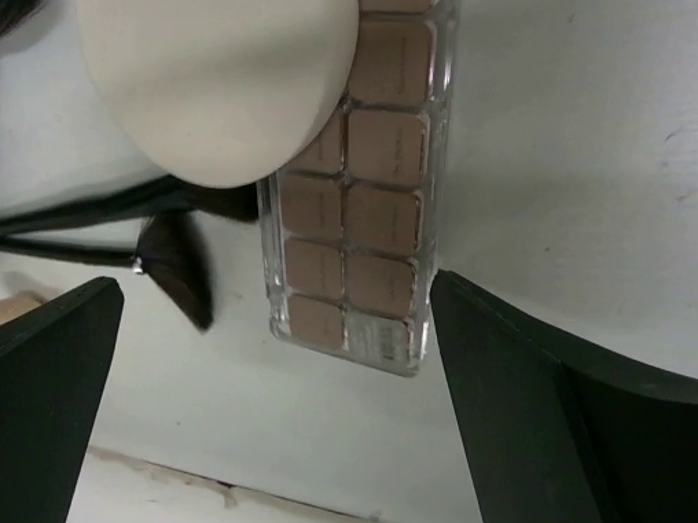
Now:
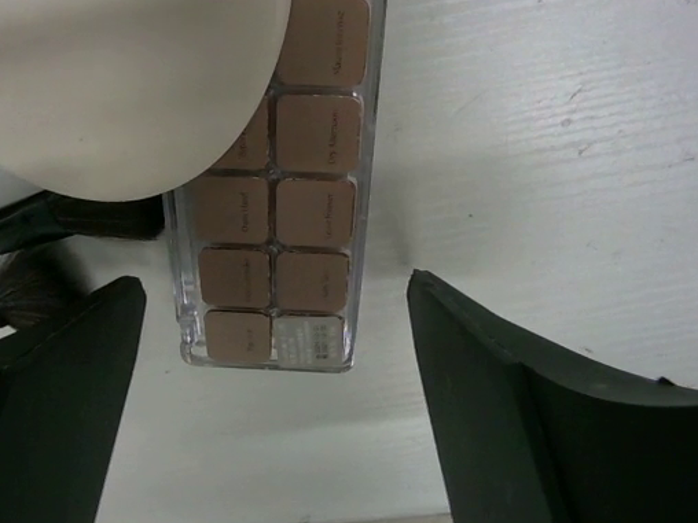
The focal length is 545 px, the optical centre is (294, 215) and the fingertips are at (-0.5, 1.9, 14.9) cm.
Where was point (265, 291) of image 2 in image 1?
[338, 285]
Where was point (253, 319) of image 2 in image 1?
[328, 308]
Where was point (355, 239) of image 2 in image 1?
[421, 250]
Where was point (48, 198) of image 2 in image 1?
[178, 178]
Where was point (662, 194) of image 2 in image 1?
out of view
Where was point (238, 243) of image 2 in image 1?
[316, 238]
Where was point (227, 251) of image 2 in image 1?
[307, 244]
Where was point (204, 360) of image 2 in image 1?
[288, 337]
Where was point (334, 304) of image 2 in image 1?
[400, 309]
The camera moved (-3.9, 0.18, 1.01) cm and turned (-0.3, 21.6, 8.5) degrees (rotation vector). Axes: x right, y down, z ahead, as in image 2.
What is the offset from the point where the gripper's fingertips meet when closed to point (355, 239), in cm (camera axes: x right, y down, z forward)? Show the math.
Match in image 1: (421, 250)
Lens distortion: small
Without the rotation = (421, 250) rotated by (0.3, -21.6, -8.5) degrees = (217, 243)
Disparity in x = 217 − 355 = -138 px
Pixels from centre = 217 − 294 = -77 px
Depth = (focal length × move right − pixels from centre × move ahead) ÷ disparity = (545 × (-3.9) − (-77) × 1.01) ÷ (-138) = (-2125.5 − (-77.77)) ÷ (-138) = -2047.73 ÷ (-138) = 14.8 cm
Right of the camera = (x − centre x) × depth ÷ focal length = (355 − 294) × 14.8 ÷ 545 = 1.7 cm
Down from the camera = (y − centre y) × depth ÷ focal length = (239 − 215) × 14.8 ÷ 545 = 0.7 cm
Offset = (right, down, depth) − fingertips = (1.7, 0.7, 14.8) − (-0.5, 1.9, 14.9) = (2.2, -1.2, -0.1) cm
Would closing now pinch that exact spot? maybe
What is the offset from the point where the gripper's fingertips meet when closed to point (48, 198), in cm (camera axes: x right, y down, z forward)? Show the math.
Match in image 1: (178, 178)
Lens distortion: small
Without the rotation = (178, 178) rotated by (0.3, -21.6, -8.5) degrees = (-73, 206)
Disparity in x = -73 − 48 = -121 px
Pixels from centre = -73 − 294 = -367 px
Depth = (focal length × move right − pixels from centre × move ahead) ÷ disparity = (545 × (-3.9) − (-367) × 1.01) ÷ (-121) = (-2125.5 − (-370.67)) ÷ (-121) = -1754.83 ÷ (-121) = 14.5 cm
Right of the camera = (x − centre x) × depth ÷ focal length = (48 − 294) × 14.5 ÷ 545 = -6.5 cm
Down from the camera = (y − centre y) × depth ÷ focal length = (198 − 215) × 14.5 ÷ 545 = -0.5 cm
Offset = (right, down, depth) − fingertips = (-6.5, -0.5, 14.5) − (-0.5, 1.9, 14.9) = (-6.0, -2.4, -0.4) cm
Would closing now pinch that exact spot? no
